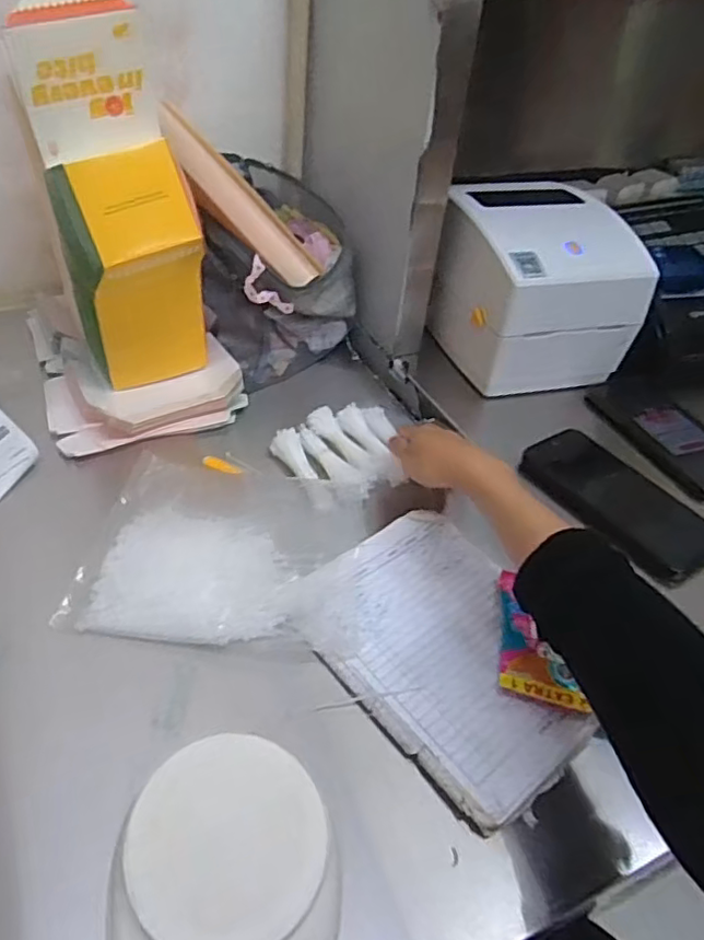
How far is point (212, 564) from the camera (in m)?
0.52
